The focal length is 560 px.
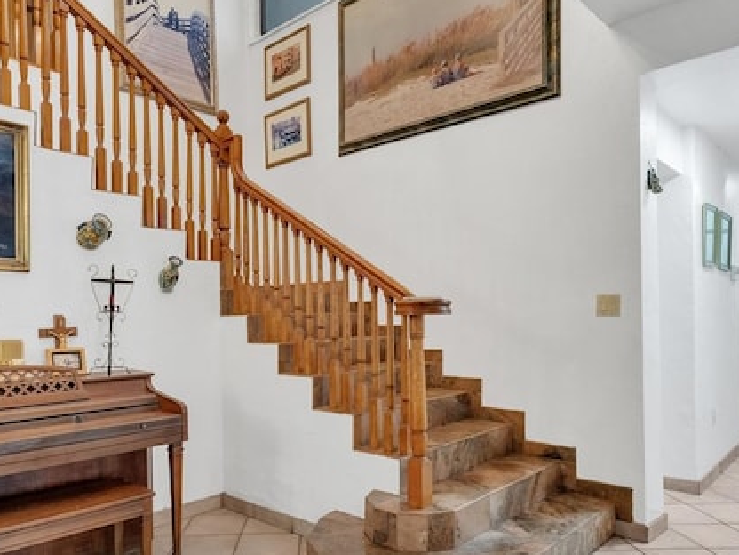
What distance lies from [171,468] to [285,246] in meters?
1.33

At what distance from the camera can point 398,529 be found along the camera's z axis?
2.39m

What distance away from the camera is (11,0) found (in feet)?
9.05

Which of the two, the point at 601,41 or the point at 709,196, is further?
the point at 709,196

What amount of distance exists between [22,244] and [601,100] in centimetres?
323

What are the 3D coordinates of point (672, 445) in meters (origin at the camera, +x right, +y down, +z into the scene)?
(2.09, 1.18, 3.95)

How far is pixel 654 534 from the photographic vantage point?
9.98 ft

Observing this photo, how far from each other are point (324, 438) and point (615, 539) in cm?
167

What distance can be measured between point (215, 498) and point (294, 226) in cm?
187

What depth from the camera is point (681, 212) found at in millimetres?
4017

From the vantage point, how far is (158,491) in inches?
127

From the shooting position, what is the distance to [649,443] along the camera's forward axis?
305 centimetres

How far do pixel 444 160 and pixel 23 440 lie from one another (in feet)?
9.73

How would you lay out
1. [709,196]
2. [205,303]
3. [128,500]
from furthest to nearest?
[709,196], [205,303], [128,500]

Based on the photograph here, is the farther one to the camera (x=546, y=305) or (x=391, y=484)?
(x=546, y=305)

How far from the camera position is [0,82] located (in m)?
2.59

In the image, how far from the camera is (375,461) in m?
2.69

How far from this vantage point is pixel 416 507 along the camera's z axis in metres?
2.45

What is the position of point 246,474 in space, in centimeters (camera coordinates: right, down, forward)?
(-79, 125, 341)

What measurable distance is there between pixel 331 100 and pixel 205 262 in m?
1.89

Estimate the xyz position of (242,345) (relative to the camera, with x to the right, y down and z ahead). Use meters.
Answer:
(-0.81, 0.44, 3.45)

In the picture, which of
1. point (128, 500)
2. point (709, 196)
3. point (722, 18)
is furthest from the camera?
point (709, 196)

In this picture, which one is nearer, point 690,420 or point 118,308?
point 118,308
